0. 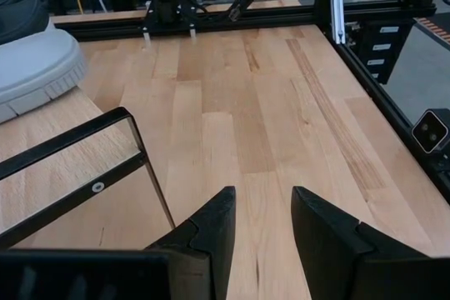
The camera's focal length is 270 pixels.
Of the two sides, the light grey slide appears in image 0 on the left.
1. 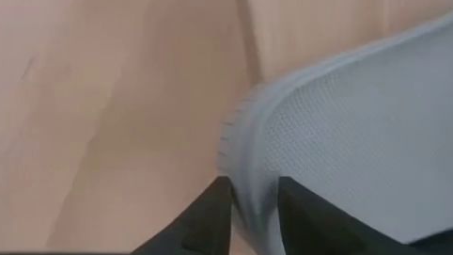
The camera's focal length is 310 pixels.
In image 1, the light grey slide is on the right.
